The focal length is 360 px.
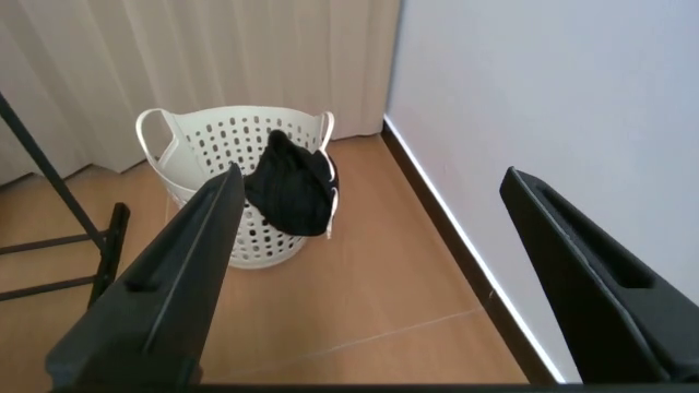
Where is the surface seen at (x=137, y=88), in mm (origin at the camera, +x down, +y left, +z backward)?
(-336, 659, -1094)

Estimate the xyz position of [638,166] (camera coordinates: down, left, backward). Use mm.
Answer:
(-46, -418, -519)

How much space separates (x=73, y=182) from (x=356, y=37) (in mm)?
1081

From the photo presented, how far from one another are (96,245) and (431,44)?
3.698ft

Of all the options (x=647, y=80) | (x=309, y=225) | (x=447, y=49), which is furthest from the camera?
(x=447, y=49)

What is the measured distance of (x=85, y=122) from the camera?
1.09m

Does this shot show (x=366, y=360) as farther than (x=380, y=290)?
No

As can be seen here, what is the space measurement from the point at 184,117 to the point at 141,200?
0.41m

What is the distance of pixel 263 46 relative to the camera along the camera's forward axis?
3.614 feet

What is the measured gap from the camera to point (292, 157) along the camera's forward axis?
0.77 metres

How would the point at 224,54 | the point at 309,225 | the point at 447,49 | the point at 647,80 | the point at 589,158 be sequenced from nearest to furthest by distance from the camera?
the point at 647,80 → the point at 589,158 → the point at 309,225 → the point at 447,49 → the point at 224,54

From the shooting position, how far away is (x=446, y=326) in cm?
91.4

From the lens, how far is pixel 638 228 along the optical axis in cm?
53.6

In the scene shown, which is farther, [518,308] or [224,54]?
[224,54]

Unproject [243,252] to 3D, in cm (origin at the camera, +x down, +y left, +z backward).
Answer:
(14.1, 27.6, -91.9)

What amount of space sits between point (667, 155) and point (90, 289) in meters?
1.24

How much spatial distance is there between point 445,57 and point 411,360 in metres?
0.78

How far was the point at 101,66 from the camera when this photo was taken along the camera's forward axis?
1.04 metres

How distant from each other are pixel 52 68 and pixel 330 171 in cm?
84.2

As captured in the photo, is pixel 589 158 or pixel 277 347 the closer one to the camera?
pixel 589 158

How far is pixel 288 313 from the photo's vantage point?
917 millimetres

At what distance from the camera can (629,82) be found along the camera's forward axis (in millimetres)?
511

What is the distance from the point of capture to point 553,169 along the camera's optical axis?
67.0 cm
